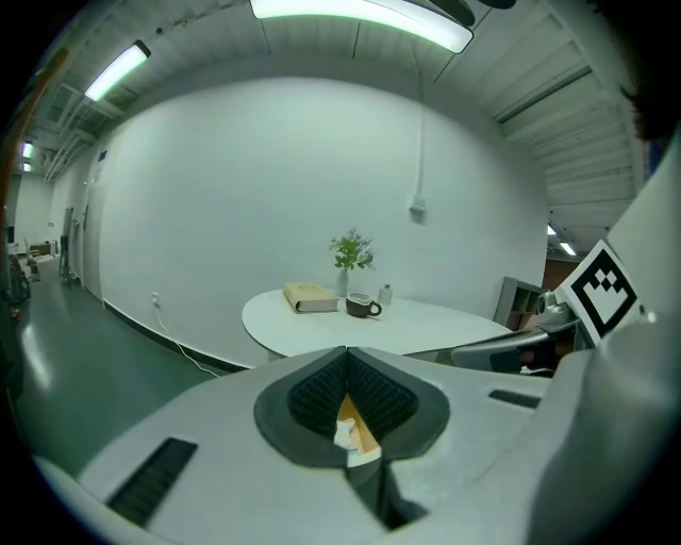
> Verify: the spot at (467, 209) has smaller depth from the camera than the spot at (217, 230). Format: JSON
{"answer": false}
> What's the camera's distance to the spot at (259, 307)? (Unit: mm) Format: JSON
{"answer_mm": 476}
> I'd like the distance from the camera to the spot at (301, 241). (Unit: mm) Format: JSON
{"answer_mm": 857}
